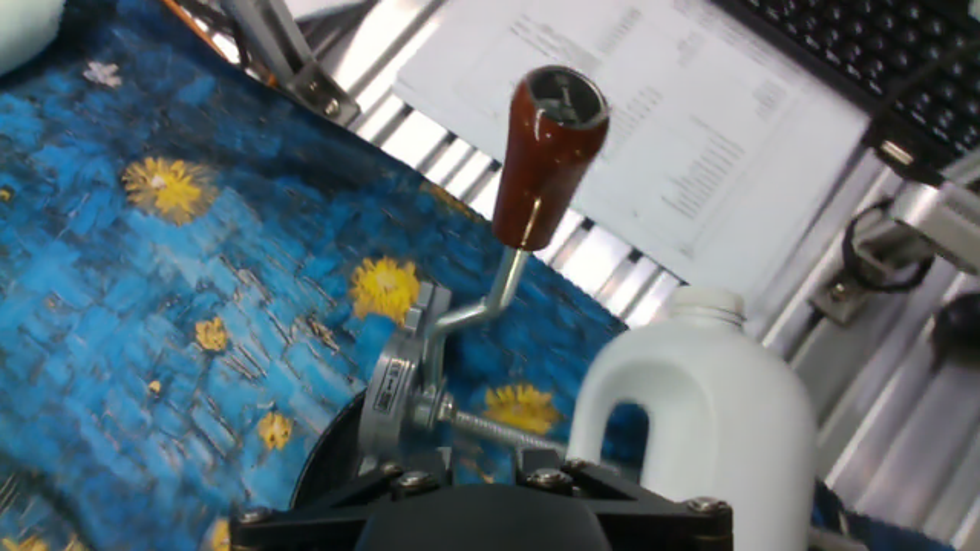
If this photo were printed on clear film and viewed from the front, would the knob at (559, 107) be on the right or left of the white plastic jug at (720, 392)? left
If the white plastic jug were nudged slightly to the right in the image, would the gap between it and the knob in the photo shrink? no
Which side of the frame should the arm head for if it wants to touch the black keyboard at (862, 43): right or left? right
